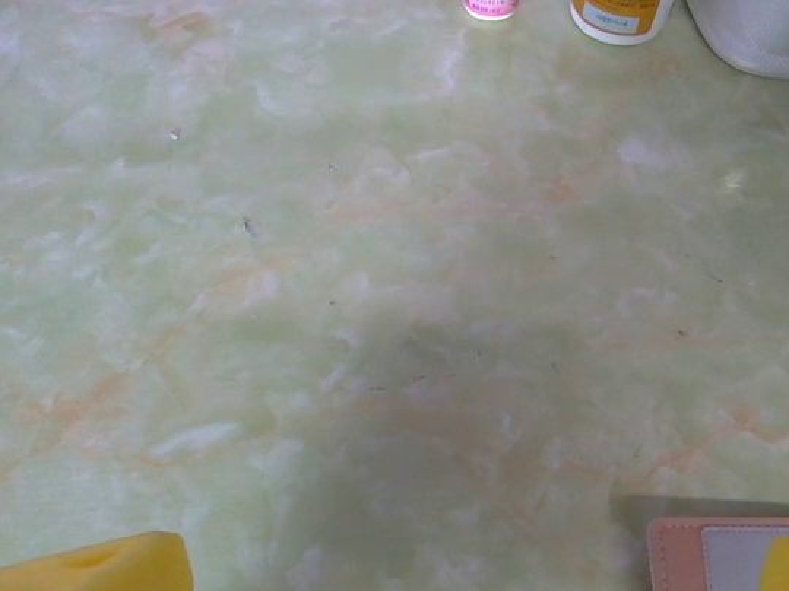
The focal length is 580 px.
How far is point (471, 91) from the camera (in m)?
0.269
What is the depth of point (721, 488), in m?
0.203
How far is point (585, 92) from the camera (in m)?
0.271
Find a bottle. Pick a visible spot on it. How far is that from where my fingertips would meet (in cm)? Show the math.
Where the fingertips would meet: at (474, 529), depth ≈ 9.5 cm
Bottle: at (624, 22), depth ≈ 26.9 cm
Forward = object depth - fingertip depth = 26.9 - 9.5 = 17.4 cm
Right of the fingertips ≈ 7.3 cm
Down from the fingertips ≈ -18.5 cm
Straight-line distance = √(forward² + right² + down²) = √(17.4² + 7.3² + (-18.5)²) = 26.4 cm
